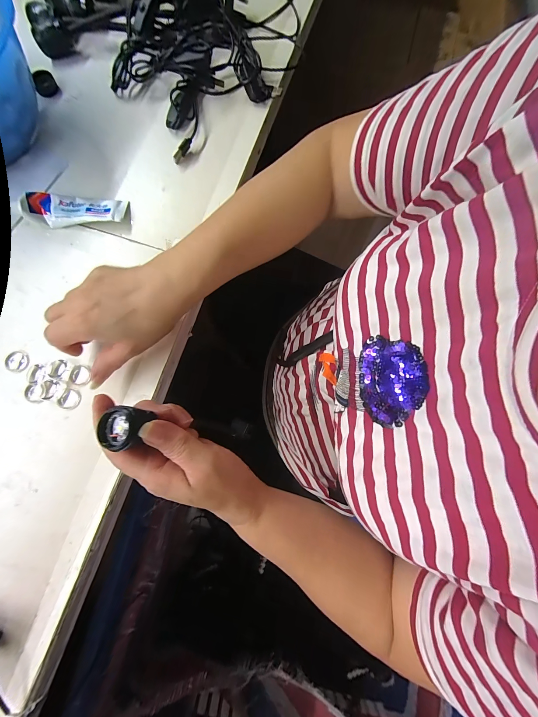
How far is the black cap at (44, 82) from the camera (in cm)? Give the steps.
Edge pixels: (37, 70), (52, 97)
Physical size ≈ 4.1 cm
Size in pixels = √((52 − 37)² + (97 − 70)²) = 31 px
Focal length ≈ 260 px
Depth = focal length × physical size ÷ size in pixels = 260 × 4.1 ÷ 31 = 34.4 cm
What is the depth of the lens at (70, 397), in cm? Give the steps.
Edge pixels: (57, 399), (81, 399)
Physical size ≈ 2.5 cm
Size in pixels = 81 − 57 = 24 px
Depth = focal length × physical size ÷ size in pixels = 260 × 2.5 ÷ 24 = 27.1 cm
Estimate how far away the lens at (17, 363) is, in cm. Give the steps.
Edge pixels: (4, 361), (30, 361)
Physical size ≈ 2.7 cm
Size in pixels = 30 − 4 = 26 px
Depth = focal length × physical size ÷ size in pixels = 260 × 2.7 ÷ 26 = 27.0 cm
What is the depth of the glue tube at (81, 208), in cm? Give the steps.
Edge pixels: (20, 206), (125, 217)
Physical size ≈ 12.3 cm
Size in pixels = √((125 − 20)² + (217 − 206)²) = 106 px
Depth = focal length × physical size ÷ size in pixels = 260 × 12.3 ÷ 106 = 30.2 cm
